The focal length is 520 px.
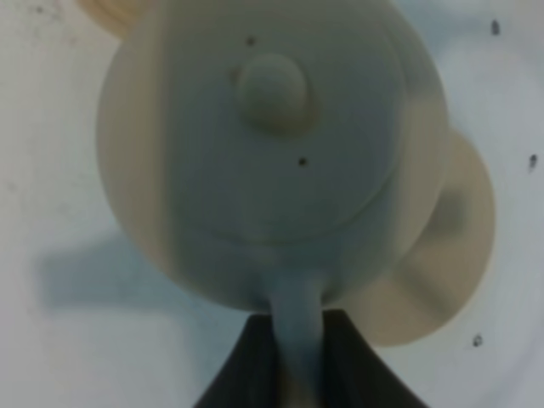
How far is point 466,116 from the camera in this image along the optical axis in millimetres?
266

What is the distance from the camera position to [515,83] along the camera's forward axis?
277mm

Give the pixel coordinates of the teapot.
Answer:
(272,152)

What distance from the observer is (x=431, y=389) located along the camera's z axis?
28.5 centimetres

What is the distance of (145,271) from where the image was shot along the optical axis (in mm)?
207

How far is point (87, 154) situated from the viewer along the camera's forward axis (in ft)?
0.626

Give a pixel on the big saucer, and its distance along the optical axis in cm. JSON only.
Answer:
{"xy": [450, 246], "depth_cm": 25.9}

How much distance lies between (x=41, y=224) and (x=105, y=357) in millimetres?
58

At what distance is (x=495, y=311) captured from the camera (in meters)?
0.297

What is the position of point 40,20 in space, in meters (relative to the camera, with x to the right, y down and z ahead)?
(-0.080, -0.063, 0.179)

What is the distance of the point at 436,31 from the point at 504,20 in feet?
0.149

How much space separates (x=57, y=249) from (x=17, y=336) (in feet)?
0.113

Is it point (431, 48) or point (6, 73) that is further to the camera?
point (431, 48)

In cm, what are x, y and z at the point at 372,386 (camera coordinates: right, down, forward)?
(1.6, 2.9, 8.4)

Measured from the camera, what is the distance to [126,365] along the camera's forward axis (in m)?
0.210

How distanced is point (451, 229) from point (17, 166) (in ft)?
0.638

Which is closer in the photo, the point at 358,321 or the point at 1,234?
the point at 1,234

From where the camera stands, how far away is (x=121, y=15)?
18.1cm
